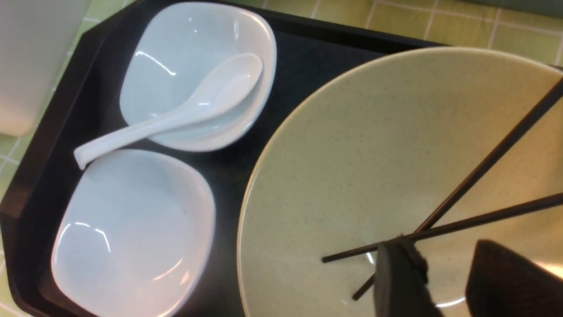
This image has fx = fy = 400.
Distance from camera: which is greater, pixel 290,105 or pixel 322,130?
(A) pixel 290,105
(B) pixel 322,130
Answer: A
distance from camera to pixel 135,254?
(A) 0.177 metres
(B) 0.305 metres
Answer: B
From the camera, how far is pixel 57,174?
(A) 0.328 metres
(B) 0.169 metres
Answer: A
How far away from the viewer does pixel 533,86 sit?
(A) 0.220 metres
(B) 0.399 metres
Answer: A
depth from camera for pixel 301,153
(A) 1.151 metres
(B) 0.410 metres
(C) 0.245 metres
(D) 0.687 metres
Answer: C
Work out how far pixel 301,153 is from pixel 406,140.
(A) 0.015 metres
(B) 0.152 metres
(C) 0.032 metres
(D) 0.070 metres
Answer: D
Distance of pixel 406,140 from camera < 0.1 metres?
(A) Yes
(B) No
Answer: B
